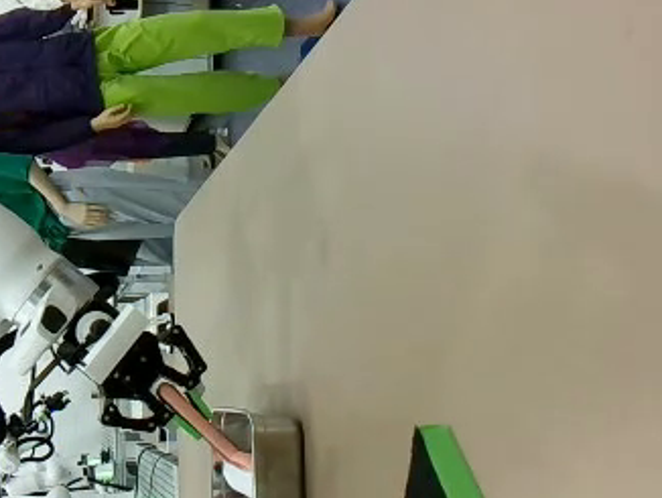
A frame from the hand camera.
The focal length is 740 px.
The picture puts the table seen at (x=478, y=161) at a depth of 46 cm.
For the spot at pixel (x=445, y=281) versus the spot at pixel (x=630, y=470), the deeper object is the spot at pixel (x=445, y=281).
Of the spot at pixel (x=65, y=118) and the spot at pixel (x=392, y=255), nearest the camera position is the spot at pixel (x=392, y=255).
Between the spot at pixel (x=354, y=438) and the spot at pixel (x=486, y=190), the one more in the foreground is the spot at pixel (x=486, y=190).
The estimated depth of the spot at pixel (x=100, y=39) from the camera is 252 cm.
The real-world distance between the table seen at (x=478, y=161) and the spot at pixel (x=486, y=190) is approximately 2 cm.
